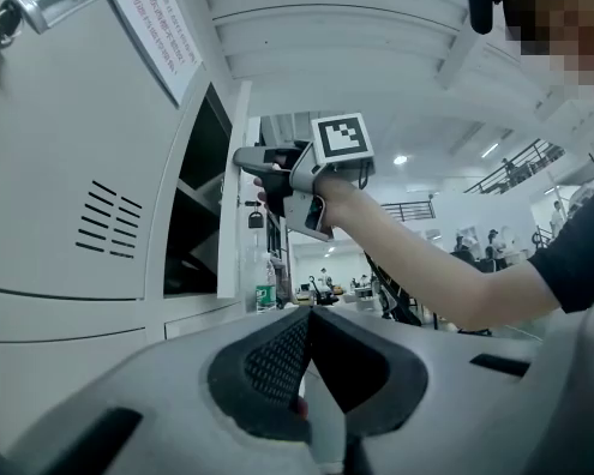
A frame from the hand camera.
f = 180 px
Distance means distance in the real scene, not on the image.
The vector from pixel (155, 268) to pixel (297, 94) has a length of 140.3 cm.
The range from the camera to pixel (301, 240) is 584.3 cm.
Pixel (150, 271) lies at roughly 17.9 cm from the camera.
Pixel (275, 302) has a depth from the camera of 59.9 cm.
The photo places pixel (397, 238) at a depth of 20.6 cm.
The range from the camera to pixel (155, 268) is 18.7 cm.
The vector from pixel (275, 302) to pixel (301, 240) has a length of 525.1 cm.
